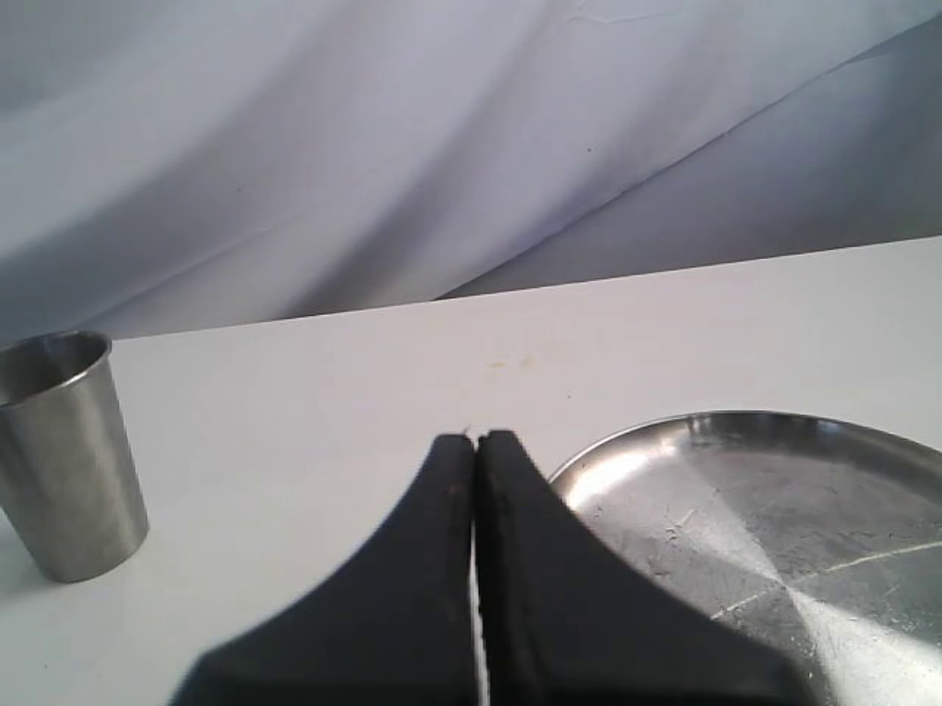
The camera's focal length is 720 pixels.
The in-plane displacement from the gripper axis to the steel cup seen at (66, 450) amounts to 19.9 cm left and 11.4 cm down.
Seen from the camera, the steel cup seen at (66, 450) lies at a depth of 36.0 cm.
